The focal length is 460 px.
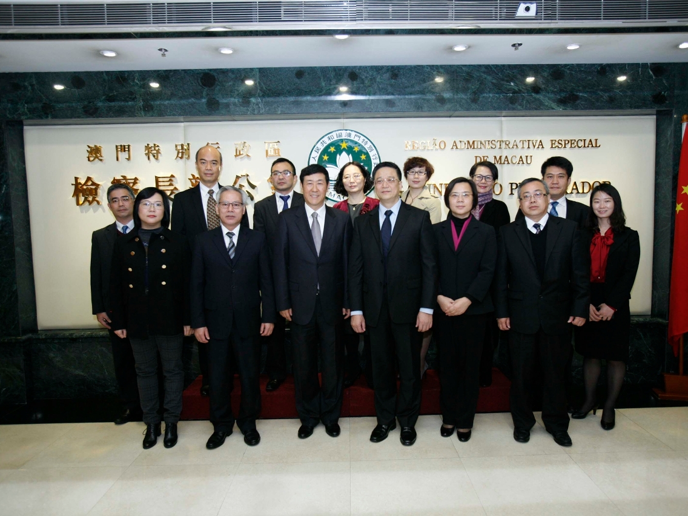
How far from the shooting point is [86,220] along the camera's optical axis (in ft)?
14.6

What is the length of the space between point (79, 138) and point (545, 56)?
426 centimetres

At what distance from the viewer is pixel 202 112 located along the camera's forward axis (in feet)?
13.8

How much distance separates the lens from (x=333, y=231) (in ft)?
9.99

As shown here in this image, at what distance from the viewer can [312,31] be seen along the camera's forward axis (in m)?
3.39

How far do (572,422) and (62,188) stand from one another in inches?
188

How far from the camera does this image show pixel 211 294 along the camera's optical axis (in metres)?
3.01

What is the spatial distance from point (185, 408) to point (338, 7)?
10.2 feet

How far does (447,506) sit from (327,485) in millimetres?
668

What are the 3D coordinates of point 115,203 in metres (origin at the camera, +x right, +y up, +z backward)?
(-1.64, 0.39, -3.40)

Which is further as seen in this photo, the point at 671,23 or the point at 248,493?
the point at 671,23

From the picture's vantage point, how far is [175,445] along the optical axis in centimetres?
317

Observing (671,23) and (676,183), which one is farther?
(676,183)

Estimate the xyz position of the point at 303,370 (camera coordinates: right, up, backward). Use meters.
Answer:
(-0.27, -0.76, -3.14)

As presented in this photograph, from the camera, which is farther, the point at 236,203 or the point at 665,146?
the point at 665,146

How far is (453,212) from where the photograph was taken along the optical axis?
3.02 m

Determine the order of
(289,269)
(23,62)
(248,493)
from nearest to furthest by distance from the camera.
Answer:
1. (248,493)
2. (289,269)
3. (23,62)

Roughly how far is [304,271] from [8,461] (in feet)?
7.45

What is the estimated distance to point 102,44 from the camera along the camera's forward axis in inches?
140

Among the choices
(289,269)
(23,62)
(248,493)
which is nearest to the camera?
(248,493)

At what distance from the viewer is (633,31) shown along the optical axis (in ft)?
11.0

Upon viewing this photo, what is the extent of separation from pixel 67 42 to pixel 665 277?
538 cm

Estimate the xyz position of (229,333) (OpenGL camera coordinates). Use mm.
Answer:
(-739, -487, -3030)
